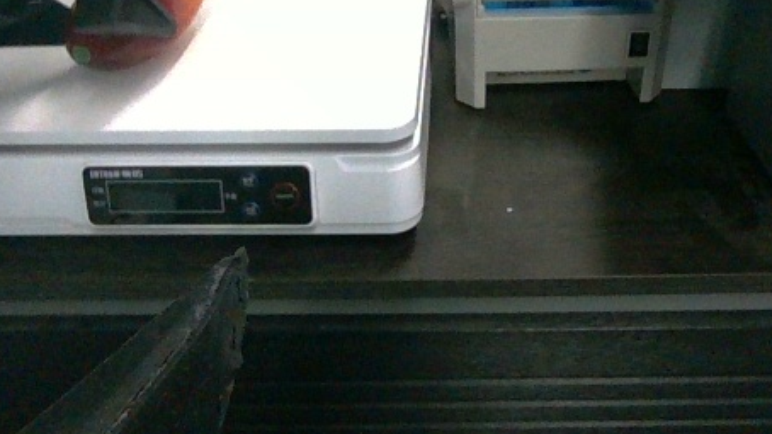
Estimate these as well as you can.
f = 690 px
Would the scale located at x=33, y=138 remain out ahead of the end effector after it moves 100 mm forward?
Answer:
Yes
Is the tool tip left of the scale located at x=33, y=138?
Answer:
No
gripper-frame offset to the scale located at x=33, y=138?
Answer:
Left by 246 mm, then down by 128 mm, then forward by 241 mm
